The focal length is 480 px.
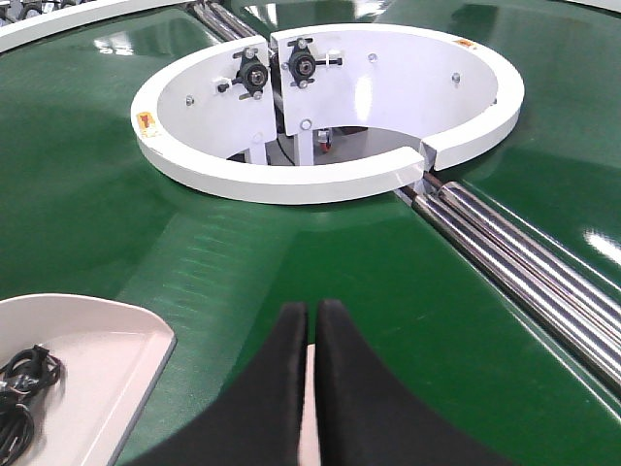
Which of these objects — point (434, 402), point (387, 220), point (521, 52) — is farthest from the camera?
point (521, 52)

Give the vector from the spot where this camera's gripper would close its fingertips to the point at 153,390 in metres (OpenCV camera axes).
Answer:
(-0.134, 0.118, 0.292)

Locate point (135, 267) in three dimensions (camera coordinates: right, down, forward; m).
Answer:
(-0.194, 0.056, 0.534)

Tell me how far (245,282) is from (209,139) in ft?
1.716

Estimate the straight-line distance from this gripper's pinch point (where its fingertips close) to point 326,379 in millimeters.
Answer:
27

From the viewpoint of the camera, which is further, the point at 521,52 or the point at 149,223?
the point at 521,52

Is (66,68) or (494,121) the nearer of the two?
(494,121)

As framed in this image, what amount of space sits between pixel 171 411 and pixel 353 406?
0.370m

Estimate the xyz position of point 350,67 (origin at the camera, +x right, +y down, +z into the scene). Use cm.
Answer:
(9.0, -33.3, 106.4)

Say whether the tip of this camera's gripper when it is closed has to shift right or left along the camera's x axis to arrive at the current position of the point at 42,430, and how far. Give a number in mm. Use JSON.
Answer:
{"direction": "left", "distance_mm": 215}

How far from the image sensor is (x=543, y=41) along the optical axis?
3.396 ft

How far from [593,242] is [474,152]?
0.192m

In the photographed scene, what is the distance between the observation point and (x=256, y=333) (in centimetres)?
45.5

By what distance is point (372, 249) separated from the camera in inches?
21.19

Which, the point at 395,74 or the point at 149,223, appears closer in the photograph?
the point at 149,223

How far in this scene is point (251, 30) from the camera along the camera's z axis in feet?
3.897

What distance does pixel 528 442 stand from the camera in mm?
363

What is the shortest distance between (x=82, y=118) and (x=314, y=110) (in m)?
0.507

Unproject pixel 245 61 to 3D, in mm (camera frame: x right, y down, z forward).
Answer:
(-131, -318, 981)

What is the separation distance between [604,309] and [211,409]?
49.1cm

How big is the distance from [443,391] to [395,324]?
77 mm

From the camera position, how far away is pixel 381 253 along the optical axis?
0.531m

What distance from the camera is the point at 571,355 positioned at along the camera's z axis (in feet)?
1.386

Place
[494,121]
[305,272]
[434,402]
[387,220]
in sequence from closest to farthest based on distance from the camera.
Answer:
1. [434,402]
2. [305,272]
3. [387,220]
4. [494,121]

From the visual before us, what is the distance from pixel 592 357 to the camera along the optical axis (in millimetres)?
420

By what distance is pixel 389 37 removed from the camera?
101.2cm

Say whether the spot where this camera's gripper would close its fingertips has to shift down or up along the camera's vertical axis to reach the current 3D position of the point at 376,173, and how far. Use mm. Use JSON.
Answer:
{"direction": "up", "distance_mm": 85}
